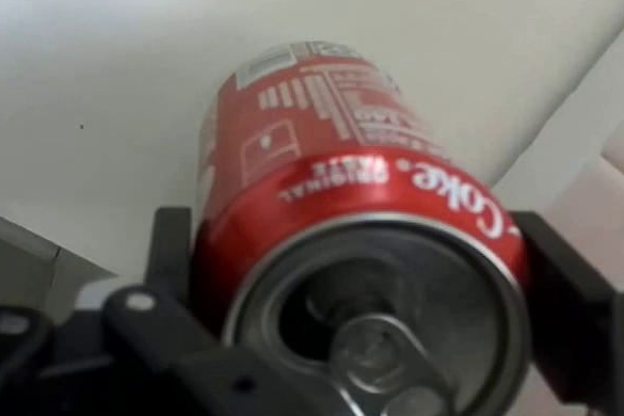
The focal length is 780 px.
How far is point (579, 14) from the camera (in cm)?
24.5
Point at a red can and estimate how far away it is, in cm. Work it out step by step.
Position in the image: (362, 250)
Edges: (197, 231), (517, 231)
Size in pixels = 517 - 197 = 320 px
Actual size ≈ 5.6 cm
Distance = focal length * actual size / size in pixels = 780 * 5.6 / 320 = 13.7 cm
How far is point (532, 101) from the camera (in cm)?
25.7
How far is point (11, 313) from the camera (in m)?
0.114
